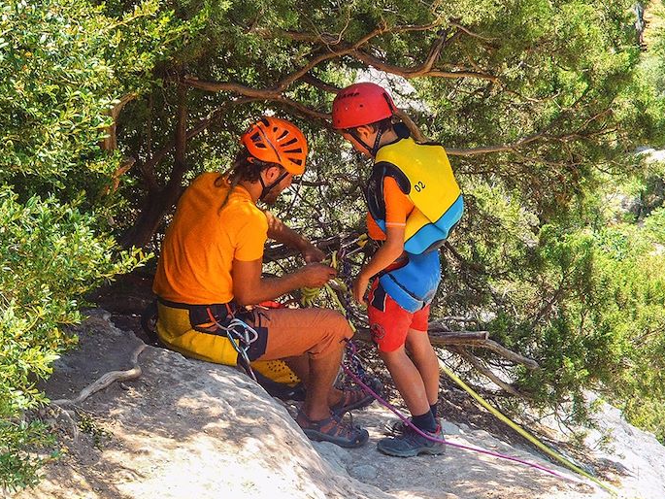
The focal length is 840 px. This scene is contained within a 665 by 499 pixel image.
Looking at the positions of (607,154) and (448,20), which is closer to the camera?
(448,20)

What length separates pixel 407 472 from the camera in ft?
17.2

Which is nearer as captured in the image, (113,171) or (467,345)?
(113,171)

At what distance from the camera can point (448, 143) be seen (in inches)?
271

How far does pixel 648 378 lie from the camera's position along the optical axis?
696cm

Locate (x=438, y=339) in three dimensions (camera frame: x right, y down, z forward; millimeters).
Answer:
(847, 719, 6712)

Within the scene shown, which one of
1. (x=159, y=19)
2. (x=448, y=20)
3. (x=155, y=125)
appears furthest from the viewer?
(x=155, y=125)

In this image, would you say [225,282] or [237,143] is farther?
[237,143]

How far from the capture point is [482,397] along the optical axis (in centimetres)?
729

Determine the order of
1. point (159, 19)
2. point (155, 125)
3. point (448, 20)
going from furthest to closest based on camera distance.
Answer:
point (155, 125)
point (448, 20)
point (159, 19)

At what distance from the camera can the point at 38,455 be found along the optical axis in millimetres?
3226

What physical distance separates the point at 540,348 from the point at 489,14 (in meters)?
3.18

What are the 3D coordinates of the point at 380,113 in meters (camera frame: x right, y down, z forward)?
(0.29, -0.82, 5.07)

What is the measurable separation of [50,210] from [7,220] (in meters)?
0.35

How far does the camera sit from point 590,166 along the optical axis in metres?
6.87

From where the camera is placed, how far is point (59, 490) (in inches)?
127

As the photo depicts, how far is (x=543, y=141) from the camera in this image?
678 centimetres

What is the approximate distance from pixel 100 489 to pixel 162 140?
11.8 feet

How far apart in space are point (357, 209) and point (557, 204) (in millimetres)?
1734

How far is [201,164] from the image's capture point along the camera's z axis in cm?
685

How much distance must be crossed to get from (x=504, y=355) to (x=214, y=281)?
9.65ft

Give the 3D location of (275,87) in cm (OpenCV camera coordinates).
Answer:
(-38, -107, 558)

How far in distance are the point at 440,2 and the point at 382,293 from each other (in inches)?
70.1
